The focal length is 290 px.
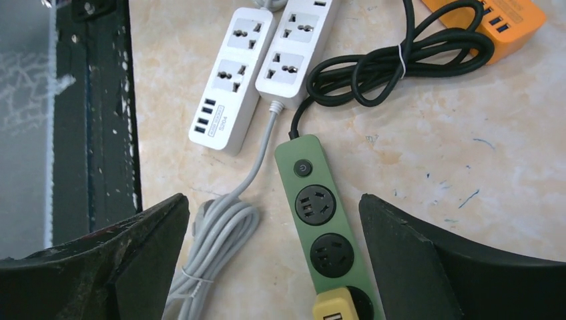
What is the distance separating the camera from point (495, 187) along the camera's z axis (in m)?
0.253

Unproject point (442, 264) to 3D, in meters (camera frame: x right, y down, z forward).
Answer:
(0.042, 0.027, 0.076)

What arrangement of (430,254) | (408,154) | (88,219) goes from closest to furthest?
(430,254) → (408,154) → (88,219)

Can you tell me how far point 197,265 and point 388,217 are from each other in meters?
0.206

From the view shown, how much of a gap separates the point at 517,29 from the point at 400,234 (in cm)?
26.1

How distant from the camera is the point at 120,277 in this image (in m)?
0.086

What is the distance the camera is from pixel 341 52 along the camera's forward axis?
0.319m

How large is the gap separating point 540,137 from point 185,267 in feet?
1.125

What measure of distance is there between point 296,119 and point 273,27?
0.102 m

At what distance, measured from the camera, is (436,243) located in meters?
0.084

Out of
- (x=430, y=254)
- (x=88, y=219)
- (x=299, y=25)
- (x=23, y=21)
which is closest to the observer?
(x=430, y=254)

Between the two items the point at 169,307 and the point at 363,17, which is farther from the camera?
the point at 363,17

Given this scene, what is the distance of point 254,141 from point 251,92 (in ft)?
0.172

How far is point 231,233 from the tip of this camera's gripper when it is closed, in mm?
138

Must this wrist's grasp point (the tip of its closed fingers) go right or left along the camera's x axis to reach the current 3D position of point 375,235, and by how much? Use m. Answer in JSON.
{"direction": "right", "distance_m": 0.044}

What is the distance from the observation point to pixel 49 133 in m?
0.386

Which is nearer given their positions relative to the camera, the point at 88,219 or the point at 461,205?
the point at 461,205

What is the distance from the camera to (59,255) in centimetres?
7.5

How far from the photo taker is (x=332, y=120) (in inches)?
11.92

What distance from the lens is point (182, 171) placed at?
0.330 metres

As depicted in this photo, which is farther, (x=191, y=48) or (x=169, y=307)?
(x=191, y=48)

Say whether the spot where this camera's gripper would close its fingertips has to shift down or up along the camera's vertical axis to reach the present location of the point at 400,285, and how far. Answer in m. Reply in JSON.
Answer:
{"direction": "down", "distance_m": 0.023}

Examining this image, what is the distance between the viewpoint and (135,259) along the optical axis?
0.095 m

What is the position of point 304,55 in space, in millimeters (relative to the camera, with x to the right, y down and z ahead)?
(21, -108, 293)

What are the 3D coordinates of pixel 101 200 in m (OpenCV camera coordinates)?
(-0.219, 0.046, 0.344)

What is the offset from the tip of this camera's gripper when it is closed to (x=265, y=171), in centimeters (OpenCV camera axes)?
(-1.5, -1.0, 15.8)

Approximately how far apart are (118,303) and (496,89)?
33.4 cm
